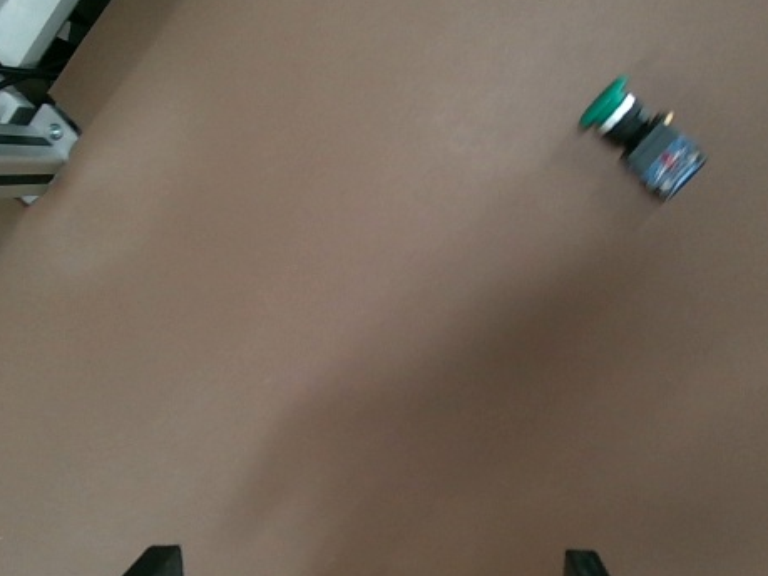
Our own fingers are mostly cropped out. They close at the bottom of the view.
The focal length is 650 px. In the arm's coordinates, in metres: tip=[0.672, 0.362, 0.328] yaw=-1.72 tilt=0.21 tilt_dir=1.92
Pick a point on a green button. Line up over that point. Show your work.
Green button: pixel (646, 134)
Going straight down, the gripper lands at: (484, 316)
Offset right in the picture ~ 0.104 m
Offset up in the picture ~ 0.126 m
Picture right, in the arm's axes = (cos(yaw), sin(yaw)) = (cos(-1.72), sin(-1.72)) = (-0.149, -0.989)
Picture up, in the arm's axes = (-sin(yaw), cos(yaw)) = (0.989, -0.149)
Move = offset right * picture right + offset up * picture up = 0.104 * (-0.149, -0.989) + 0.126 * (0.989, -0.149) = (0.109, -0.122) m
New position = tip + move = (0.672, 0.362) + (0.109, -0.122) = (0.781, 0.240) m
Length of the move = sqrt(0.109**2 + (-0.122)**2) = 0.164 m
Lined up before moving (within 0.02 m)? 0.164 >= 0.02, so no
